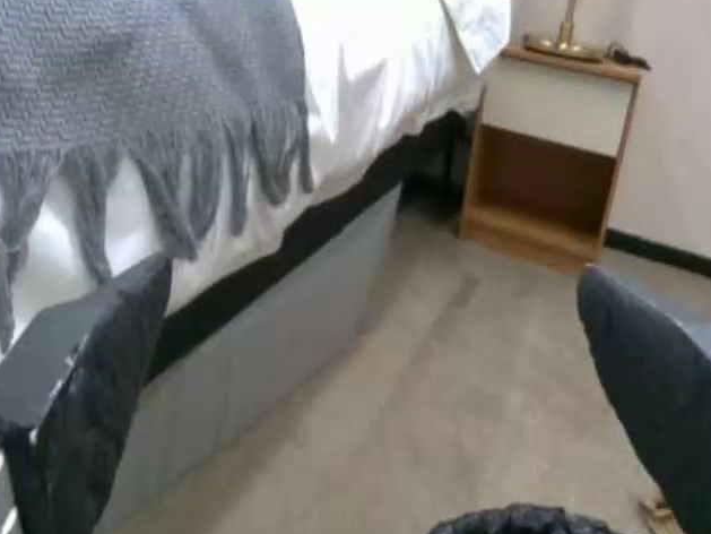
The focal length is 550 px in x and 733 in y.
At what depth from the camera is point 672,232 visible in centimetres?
179.7

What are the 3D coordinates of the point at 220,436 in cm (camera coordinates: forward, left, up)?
(83.1, 20.6, -19.4)

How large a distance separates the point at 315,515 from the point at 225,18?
1.712 feet

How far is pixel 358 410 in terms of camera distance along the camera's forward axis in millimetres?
999

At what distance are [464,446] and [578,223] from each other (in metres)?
0.969

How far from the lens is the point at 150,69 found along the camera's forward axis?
45.4 centimetres

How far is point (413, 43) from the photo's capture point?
1.037 meters

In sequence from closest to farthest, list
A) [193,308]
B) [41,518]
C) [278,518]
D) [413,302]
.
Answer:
[41,518]
[193,308]
[278,518]
[413,302]

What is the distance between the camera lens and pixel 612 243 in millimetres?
1872

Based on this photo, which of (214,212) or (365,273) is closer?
(214,212)

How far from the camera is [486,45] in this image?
131.8 cm

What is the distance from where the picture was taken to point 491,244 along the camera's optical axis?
1712 mm

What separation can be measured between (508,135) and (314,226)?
1.108 m

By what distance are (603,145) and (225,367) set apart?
1181mm

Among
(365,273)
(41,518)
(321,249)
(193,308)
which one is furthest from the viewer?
(365,273)

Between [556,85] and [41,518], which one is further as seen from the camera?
[556,85]

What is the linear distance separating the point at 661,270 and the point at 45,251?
1.821 m

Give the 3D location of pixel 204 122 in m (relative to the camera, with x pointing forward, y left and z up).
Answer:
(0.515, 0.143, 0.101)

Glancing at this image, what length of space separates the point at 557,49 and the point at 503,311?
0.591 m

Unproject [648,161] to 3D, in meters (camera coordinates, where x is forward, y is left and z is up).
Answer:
(1.787, -0.921, 0.249)

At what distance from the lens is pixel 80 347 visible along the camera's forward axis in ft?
0.318

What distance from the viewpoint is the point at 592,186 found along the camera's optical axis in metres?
1.711

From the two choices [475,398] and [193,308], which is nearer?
[193,308]
